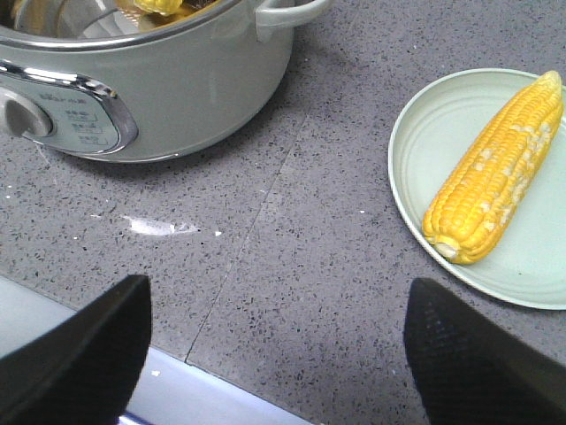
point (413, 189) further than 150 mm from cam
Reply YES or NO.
YES.
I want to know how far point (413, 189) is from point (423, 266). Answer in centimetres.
Estimated: 5.9 cm.
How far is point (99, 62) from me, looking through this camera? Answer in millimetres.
The depth is 233 mm.
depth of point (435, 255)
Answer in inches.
11.6 in, roughly.
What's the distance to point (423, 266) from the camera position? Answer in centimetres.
About 31.9 cm.
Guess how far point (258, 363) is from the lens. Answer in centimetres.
The depth is 29.0 cm.
